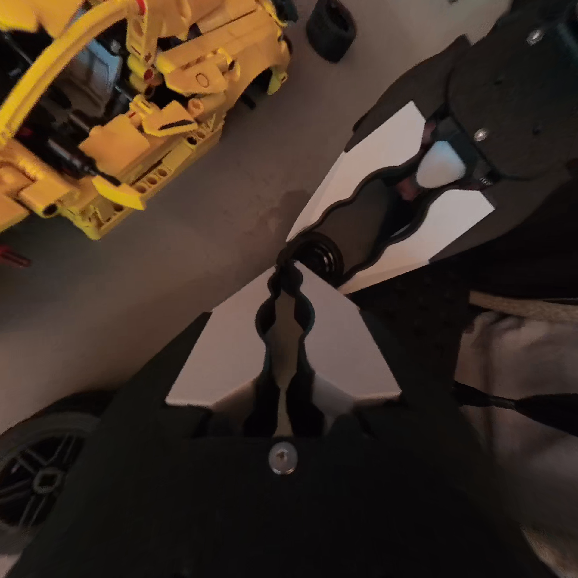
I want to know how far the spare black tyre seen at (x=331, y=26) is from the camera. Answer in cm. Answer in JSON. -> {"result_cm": 21.3}
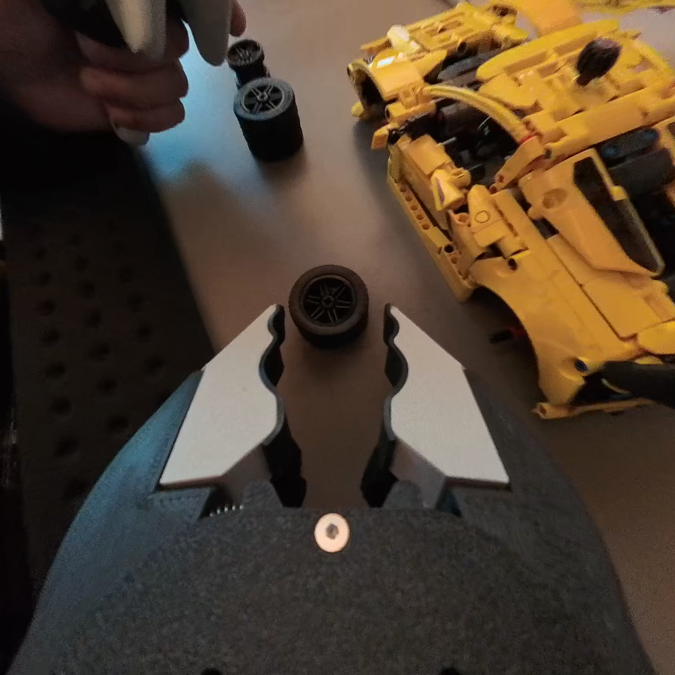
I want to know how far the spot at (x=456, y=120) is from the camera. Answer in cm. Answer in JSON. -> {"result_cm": 15.5}
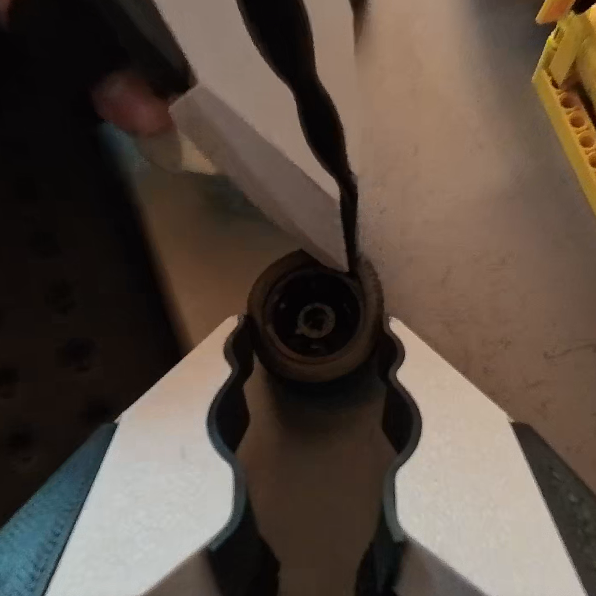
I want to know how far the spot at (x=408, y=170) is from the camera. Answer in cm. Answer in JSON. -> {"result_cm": 17.6}
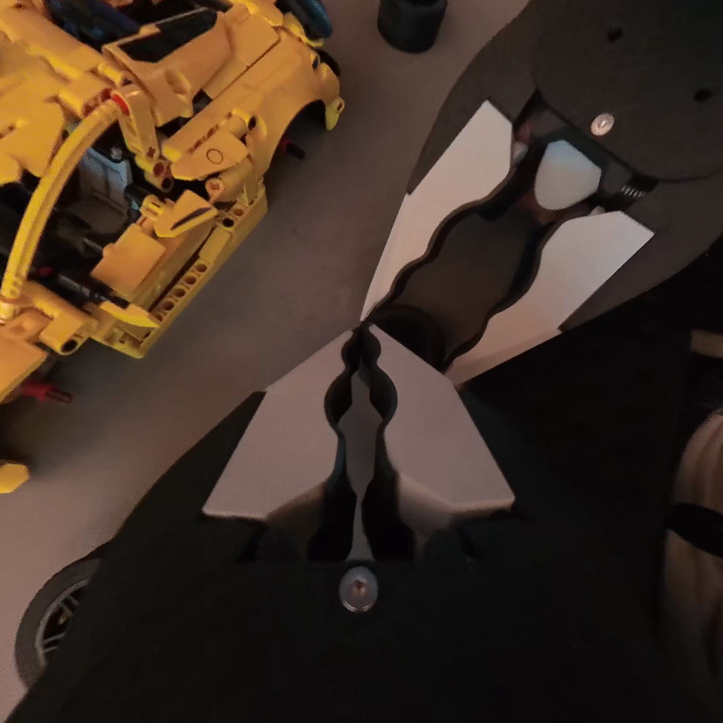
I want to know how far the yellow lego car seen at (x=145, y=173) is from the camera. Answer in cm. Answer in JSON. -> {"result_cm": 13.7}
